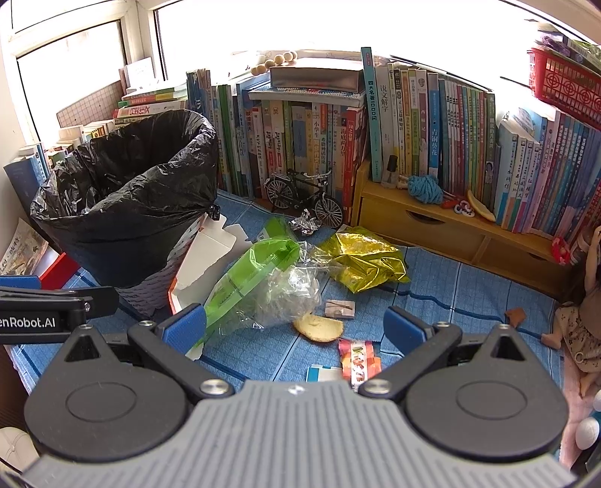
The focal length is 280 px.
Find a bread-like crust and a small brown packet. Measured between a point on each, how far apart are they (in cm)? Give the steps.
Bread-like crust: at (319, 327), depth ≈ 37.7 cm
Small brown packet: at (340, 310), depth ≈ 39.5 cm
Difference in the image plane ≈ 3.7 cm
Depth difference = 39.5 − 37.7 = 1.8 cm
Total distance = √(difference in the image plane² + depth difference²) = √(3.7² + 1.8²) = 4.1 cm
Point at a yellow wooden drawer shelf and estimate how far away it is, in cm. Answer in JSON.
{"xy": [451, 229], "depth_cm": 44.2}
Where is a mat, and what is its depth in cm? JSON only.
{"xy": [451, 300], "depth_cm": 40.4}
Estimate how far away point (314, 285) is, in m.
0.367
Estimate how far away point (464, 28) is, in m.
0.409
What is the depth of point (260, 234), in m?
0.530
